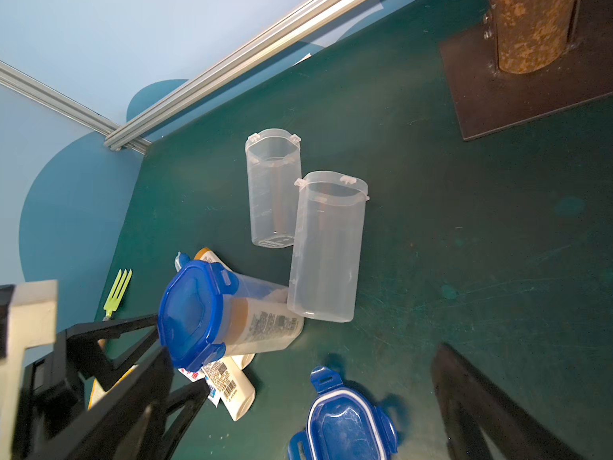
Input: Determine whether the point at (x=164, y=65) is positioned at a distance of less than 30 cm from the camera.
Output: nope
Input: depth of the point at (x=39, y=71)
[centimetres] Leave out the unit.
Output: 58.0
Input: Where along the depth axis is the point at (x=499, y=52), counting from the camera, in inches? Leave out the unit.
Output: 10.5
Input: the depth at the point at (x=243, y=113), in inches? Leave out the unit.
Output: 21.7
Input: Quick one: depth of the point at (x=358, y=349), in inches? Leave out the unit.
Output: 11.7
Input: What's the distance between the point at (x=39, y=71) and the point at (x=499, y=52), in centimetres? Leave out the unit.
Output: 90.0
